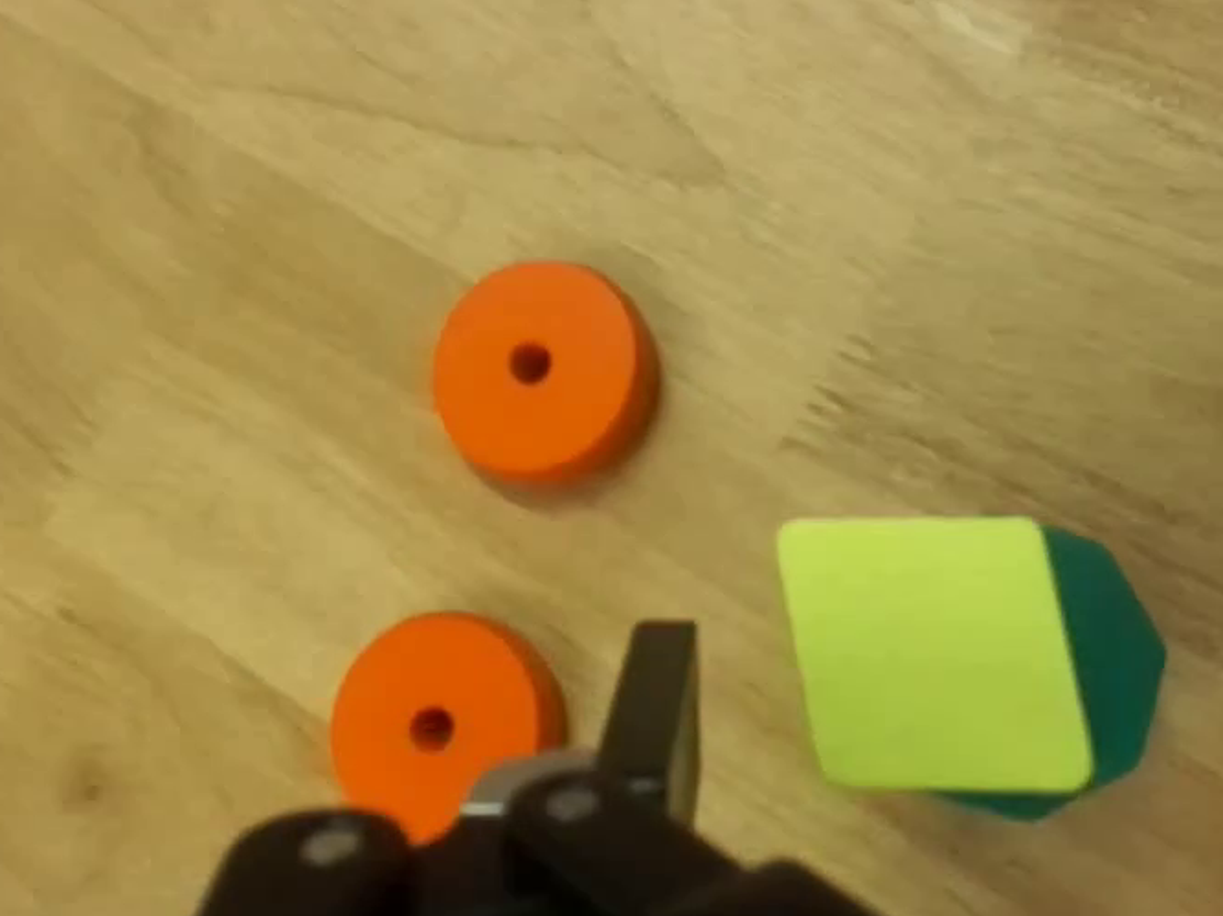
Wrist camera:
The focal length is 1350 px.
How far does the camera sit from the orange disc at (x=548, y=362), in centimeters? Use a full sentence.
The distance from the camera to the orange disc at (x=548, y=362) is 22.4 cm.

Could you tell me the width of the orange disc at (x=548, y=362), in centimeters? Use a full sentence.
The orange disc at (x=548, y=362) is roughly 3.7 cm across.

